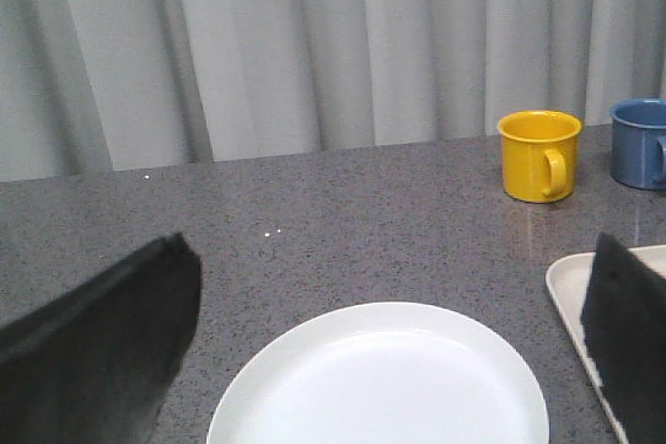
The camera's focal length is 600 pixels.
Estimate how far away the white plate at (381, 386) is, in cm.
35.7
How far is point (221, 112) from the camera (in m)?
0.71
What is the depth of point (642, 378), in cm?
8.7
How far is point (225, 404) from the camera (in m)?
0.36
